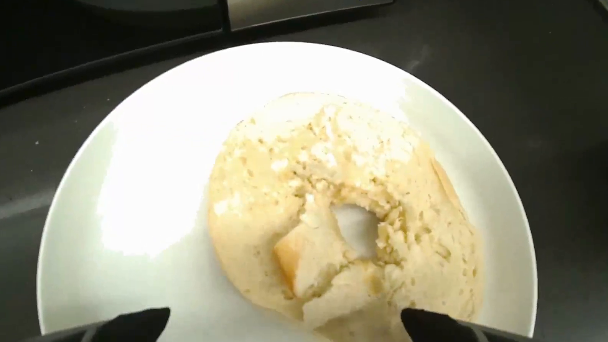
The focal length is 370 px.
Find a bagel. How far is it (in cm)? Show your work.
Pixel: (310, 154)
Edge pixels: (221, 149), (481, 303)
Apparent span = sqrt((481 - 221)**2 + (303 - 149)**2) = 302 px
Actual span ~ 11.2 cm
Distance = focal length * actual span / apparent span = 370 * 11.2 / 302 = 13.7 cm
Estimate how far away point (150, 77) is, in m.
0.177
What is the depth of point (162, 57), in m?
0.176
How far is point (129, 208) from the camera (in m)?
0.147
